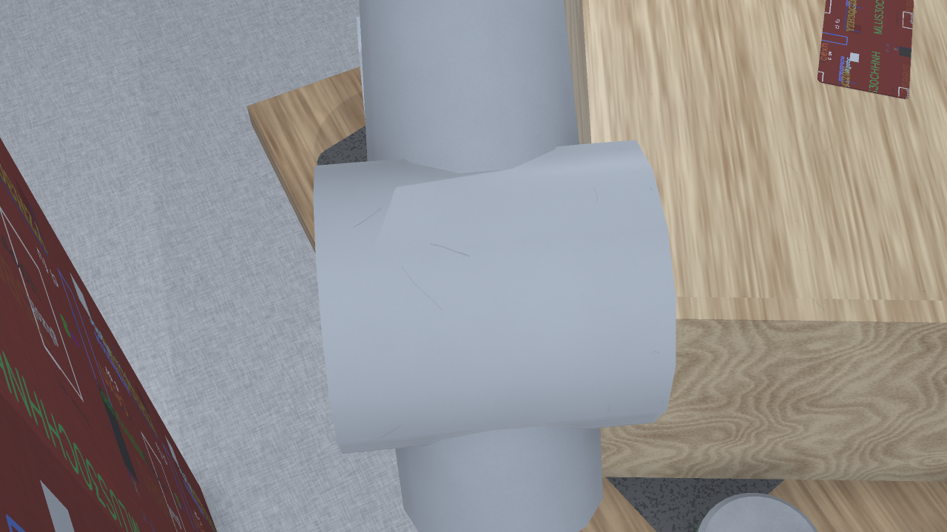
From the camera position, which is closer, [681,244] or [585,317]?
[585,317]

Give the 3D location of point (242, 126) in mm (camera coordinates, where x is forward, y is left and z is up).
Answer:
(1843, 398, 240)

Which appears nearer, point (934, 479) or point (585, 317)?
point (585, 317)

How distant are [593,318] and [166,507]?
2.487ft

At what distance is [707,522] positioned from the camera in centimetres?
69.7

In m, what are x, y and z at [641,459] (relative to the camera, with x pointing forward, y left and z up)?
(0.721, -0.113, -0.131)

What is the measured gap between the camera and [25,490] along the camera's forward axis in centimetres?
42.5

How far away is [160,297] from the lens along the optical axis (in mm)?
1662

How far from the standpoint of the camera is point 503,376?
0.27 metres

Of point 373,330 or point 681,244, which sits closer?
point 373,330

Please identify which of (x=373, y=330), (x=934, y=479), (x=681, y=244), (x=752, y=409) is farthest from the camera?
(x=934, y=479)

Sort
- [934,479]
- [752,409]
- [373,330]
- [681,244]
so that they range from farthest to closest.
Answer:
[934,479] > [752,409] > [681,244] > [373,330]

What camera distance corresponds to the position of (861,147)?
616mm

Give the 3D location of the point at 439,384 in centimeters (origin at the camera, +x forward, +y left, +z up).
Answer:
(27.0, 0.9, -3.0)

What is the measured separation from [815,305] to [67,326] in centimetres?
51.6

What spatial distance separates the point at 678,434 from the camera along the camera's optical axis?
2.240 feet

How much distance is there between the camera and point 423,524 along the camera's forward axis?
31.7 centimetres

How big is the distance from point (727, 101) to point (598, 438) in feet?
1.21

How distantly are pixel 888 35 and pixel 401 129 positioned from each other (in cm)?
47.2

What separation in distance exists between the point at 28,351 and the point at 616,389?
0.40 meters

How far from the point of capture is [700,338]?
0.57 m

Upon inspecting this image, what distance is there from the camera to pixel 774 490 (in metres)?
0.75

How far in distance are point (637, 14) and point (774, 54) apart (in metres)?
0.09
